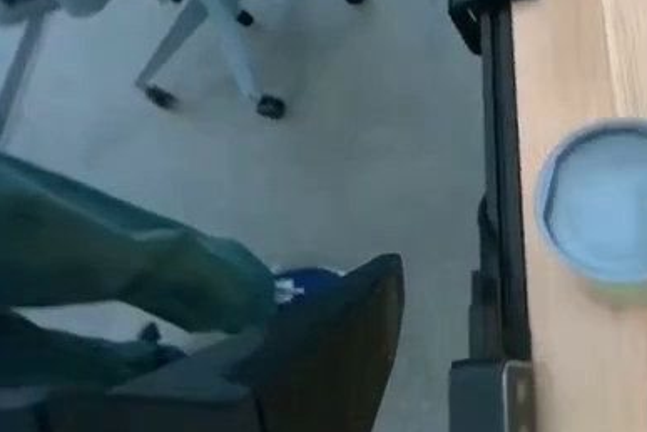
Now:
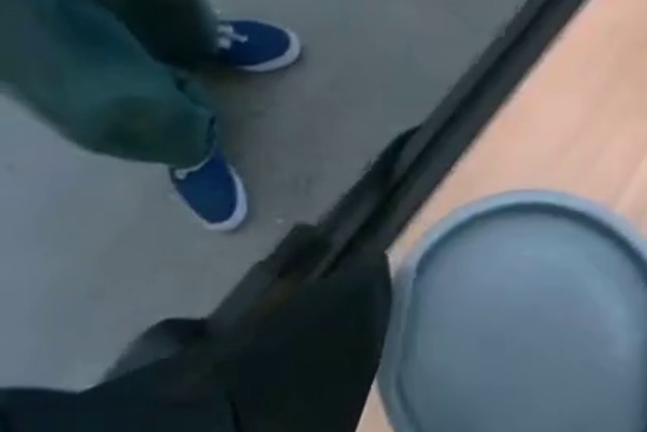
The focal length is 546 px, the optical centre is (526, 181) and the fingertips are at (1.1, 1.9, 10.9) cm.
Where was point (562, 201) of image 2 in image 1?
[585, 128]
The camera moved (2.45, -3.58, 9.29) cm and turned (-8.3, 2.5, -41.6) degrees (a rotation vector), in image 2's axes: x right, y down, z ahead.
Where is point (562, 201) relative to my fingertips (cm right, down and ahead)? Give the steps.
Same point in image 1: (585, 128)
Lens distortion: small
Corrected for the turn = (585, 128) rotated by (8.3, -2.5, 41.6) degrees = (612, 99)
Parallax in y = 99 − 201 = -102 px
Pixels from centre = 99 − 181 = -82 px
Depth = (focal length × move down − pixels from centre × move ahead) / parallax = (546 × (-3.58) − (-82) × 9.29) / (-102) = (-1954.68 − (-761.78)) / (-102) = -1192.9 / (-102) = 11.7 cm
Right of the camera = (x − centre x) × depth / focal length = (562 − 526) × 11.7 / 546 = 0.8 cm
Down from the camera = (y − centre y) × depth / focal length = (201 − 181) × 11.7 / 546 = 0.4 cm
Offset = (right, down, depth) − fingertips = (0.8, 0.4, 11.7) − (1.1, 1.9, 10.9) = (-0.3, -1.5, 0.8) cm
Would closing now pinch that exact spot? maybe
